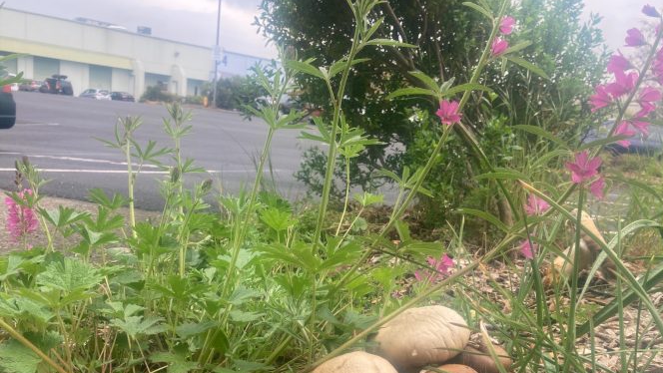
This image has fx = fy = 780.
The pink flower located at <20, 216> has a width of 38 millimetres.
